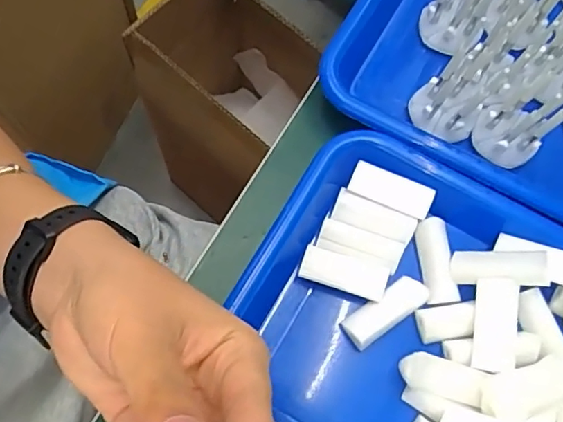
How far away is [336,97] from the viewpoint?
31.4 centimetres

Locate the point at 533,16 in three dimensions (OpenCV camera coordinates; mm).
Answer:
(149, -115, 329)

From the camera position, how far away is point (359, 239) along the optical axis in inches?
11.78

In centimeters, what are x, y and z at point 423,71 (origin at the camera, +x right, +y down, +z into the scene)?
(8.9, -8.7, 34.7)

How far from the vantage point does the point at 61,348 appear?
227 millimetres

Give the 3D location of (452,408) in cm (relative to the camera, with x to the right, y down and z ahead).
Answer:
(8.3, 9.6, 27.0)

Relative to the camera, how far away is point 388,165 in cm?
30.9

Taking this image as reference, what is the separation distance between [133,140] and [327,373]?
73.9cm

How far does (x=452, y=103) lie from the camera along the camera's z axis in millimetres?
332

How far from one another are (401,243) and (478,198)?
49 millimetres

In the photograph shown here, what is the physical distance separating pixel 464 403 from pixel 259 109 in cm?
74.2

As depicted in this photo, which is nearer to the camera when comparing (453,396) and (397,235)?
(453,396)

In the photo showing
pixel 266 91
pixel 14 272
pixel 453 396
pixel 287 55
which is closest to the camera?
pixel 14 272

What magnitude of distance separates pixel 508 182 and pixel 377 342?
112mm

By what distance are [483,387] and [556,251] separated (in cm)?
8.1

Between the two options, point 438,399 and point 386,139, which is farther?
point 386,139

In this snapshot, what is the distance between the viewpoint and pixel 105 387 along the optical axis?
0.220 meters

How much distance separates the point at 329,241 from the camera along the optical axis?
0.982 feet

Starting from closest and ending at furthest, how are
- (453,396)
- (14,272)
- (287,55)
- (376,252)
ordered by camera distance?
1. (14,272)
2. (453,396)
3. (376,252)
4. (287,55)

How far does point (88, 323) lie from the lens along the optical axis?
20.5 cm

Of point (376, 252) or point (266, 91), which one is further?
point (266, 91)

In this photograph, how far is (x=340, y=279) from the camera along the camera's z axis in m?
0.290

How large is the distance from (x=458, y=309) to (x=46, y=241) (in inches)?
8.23
